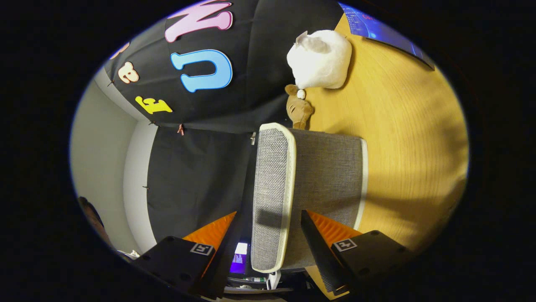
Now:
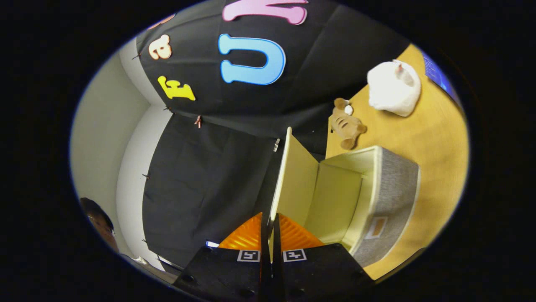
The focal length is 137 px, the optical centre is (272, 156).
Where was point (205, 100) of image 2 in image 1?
[180, 110]
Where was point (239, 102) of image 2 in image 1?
[208, 106]
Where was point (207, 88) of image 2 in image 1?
[178, 99]
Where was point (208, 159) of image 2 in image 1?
[195, 162]
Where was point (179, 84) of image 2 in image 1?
[154, 101]
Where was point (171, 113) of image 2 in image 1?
[156, 126]
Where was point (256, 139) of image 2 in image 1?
[236, 136]
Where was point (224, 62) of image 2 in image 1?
[183, 76]
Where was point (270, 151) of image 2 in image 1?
[249, 145]
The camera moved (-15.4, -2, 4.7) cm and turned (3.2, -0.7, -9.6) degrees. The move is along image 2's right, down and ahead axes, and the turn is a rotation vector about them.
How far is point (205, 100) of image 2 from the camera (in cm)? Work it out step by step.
Same point in image 1: (180, 110)
Lens distortion: too large to triangulate
Depth by eye ≈ 88.4 cm
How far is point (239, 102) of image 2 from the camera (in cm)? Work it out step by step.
Same point in image 1: (208, 106)
Lens distortion: too large to triangulate
Depth by eye ≈ 84.0 cm
